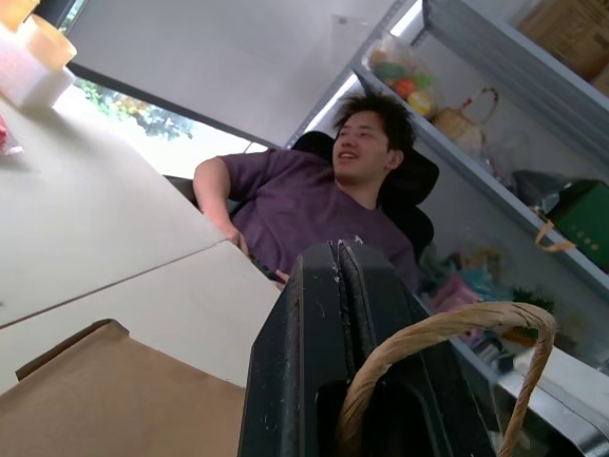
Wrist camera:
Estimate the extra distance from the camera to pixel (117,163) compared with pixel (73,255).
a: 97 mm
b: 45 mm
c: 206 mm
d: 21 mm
c: 206 mm
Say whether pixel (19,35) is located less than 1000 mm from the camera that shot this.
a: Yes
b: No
a: Yes
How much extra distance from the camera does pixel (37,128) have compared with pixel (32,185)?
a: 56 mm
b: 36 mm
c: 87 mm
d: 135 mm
c: 87 mm
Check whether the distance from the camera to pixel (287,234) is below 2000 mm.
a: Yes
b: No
a: Yes
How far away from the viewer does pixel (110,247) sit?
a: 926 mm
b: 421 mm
b: 421 mm
